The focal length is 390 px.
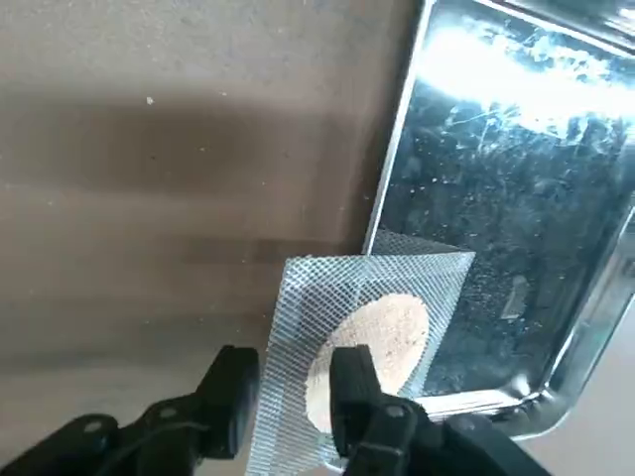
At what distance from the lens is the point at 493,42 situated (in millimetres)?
171

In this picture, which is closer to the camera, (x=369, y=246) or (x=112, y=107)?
(x=112, y=107)

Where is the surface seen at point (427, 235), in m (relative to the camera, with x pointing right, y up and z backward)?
(0.056, 0.003, -0.202)

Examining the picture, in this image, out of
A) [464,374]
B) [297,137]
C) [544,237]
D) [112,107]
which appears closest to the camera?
[112,107]

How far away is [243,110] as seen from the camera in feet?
0.488

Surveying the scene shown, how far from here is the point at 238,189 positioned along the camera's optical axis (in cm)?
16.0

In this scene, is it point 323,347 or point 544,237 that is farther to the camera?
point 544,237

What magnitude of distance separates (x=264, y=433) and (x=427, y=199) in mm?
135

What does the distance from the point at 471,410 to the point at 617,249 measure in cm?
14.6

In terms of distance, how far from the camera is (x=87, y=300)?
15.7 centimetres

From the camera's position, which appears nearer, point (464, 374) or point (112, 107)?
point (112, 107)

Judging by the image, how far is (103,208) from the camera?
0.146 meters

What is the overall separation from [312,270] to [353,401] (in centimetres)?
5.5

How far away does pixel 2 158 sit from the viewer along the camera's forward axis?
0.425 feet

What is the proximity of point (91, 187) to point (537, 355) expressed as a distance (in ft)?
0.972

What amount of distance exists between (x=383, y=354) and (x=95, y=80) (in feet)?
0.565

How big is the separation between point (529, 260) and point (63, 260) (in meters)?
0.244

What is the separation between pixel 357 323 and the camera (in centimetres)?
17.8

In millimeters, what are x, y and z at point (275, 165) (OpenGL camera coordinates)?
(-19, 32, -161)

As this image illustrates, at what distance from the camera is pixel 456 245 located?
211mm

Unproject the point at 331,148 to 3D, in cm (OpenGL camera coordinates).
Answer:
(0.5, 4.1, -16.6)

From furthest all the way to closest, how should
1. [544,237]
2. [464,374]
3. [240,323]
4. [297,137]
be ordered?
1. [464,374]
2. [544,237]
3. [240,323]
4. [297,137]

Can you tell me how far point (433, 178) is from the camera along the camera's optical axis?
189 millimetres
